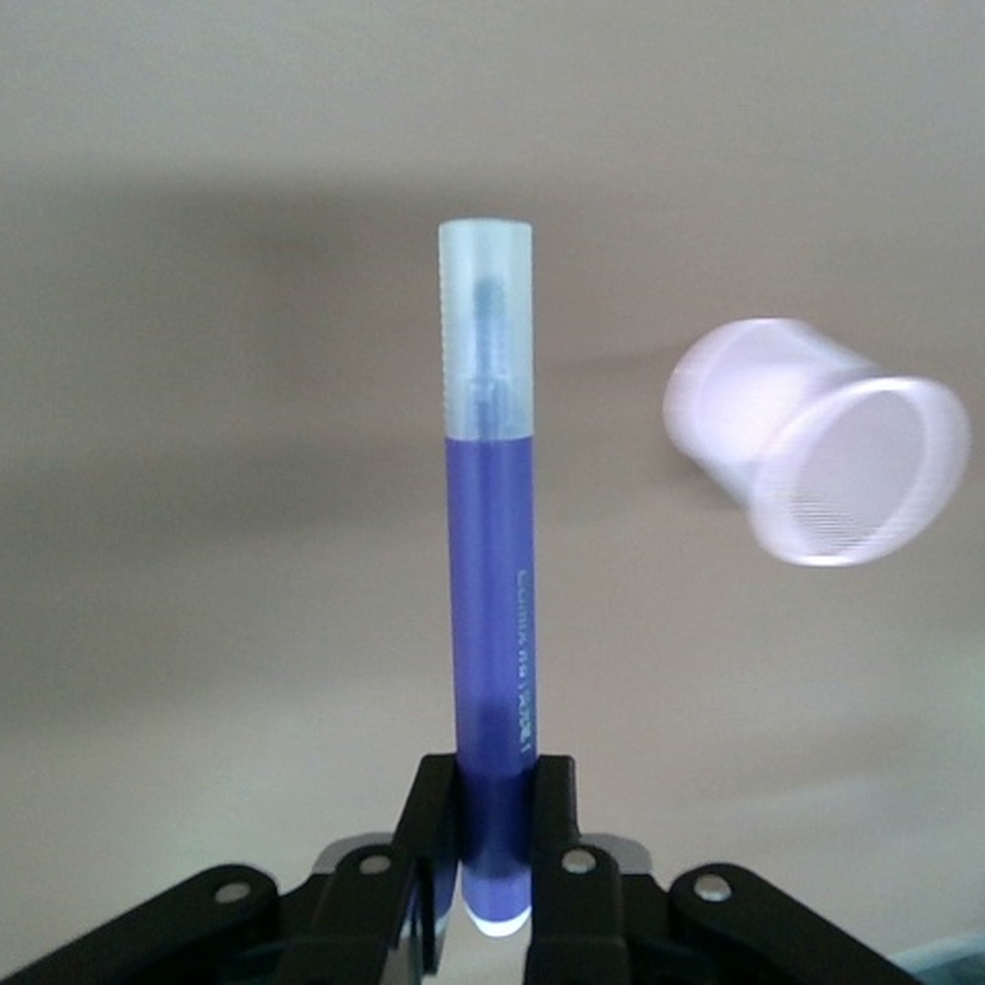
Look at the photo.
Q: How far back from the lens is the purple pen? Roughly is fine.
A: about 131mm
Q: Figure out the length of the purple pen. Roughly is fine.
A: about 132mm
Q: Jaw opening for the purple pen? Roughly is fine.
A: about 14mm
